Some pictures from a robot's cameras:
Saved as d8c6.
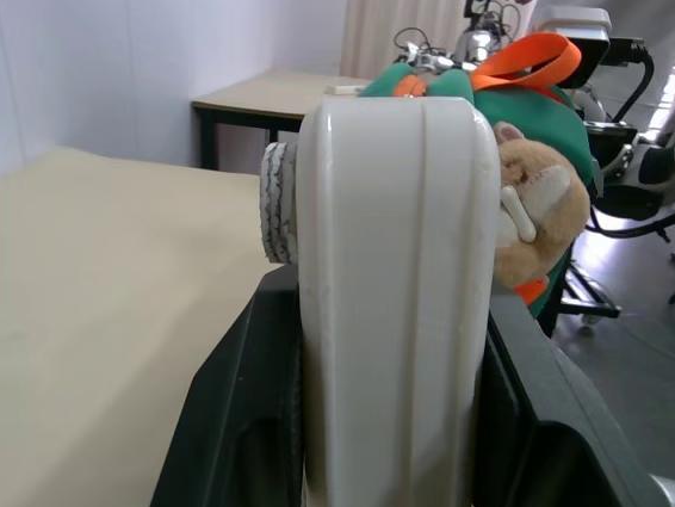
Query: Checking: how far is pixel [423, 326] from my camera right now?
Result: It's roughly 2.5 inches from the lens.
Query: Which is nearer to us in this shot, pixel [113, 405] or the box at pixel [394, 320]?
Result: the box at pixel [394, 320]
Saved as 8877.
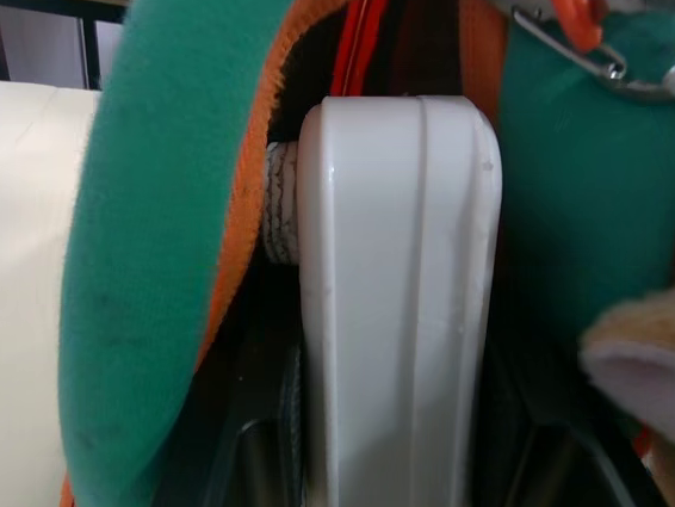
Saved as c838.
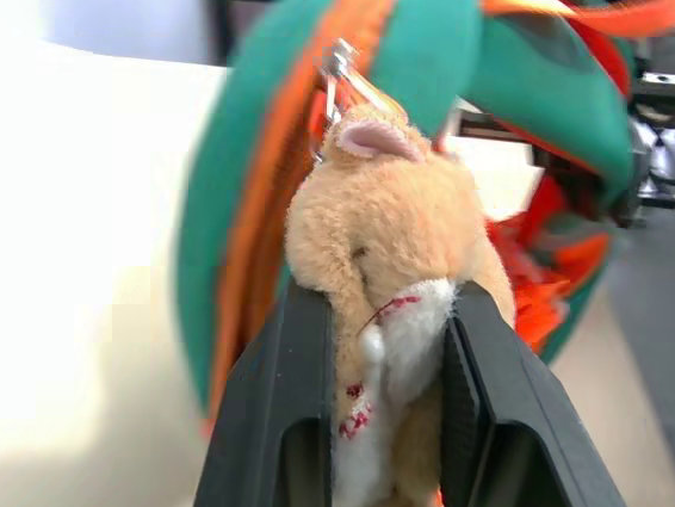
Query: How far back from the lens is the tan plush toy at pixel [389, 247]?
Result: I'd estimate 3.0 inches.
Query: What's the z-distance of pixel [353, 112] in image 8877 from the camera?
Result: 2.5 inches from the camera.
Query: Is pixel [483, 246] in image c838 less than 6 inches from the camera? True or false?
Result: True
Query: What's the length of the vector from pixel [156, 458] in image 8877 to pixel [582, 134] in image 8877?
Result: It comes to 2.8 inches.
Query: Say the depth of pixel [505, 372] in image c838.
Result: About 2.6 inches from the camera.
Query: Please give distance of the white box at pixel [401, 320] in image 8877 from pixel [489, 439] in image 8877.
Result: The distance is about 0.8 inches.
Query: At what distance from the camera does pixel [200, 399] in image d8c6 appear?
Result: Roughly 2.3 inches.
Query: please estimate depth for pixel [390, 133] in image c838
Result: It's 3.2 inches away.
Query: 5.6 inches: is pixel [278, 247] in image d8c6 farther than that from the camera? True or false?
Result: False
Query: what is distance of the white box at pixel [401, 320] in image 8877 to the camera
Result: Estimated at 2.4 inches.
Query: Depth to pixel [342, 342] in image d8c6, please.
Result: That's 2.5 inches.
